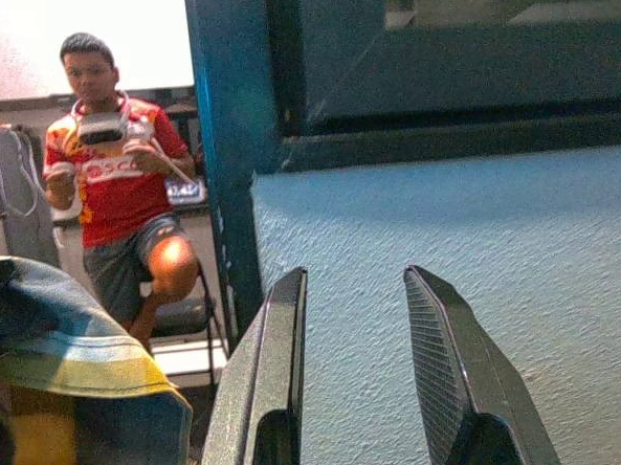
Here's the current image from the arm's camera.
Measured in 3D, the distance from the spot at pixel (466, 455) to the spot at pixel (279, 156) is 24.0 cm.
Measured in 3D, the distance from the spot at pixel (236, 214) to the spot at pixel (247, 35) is 11.9 cm.
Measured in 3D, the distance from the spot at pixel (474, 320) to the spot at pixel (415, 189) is 22.6 cm.
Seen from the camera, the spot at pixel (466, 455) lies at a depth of 7.0 cm.
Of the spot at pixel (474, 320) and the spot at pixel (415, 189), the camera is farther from the spot at pixel (415, 189).
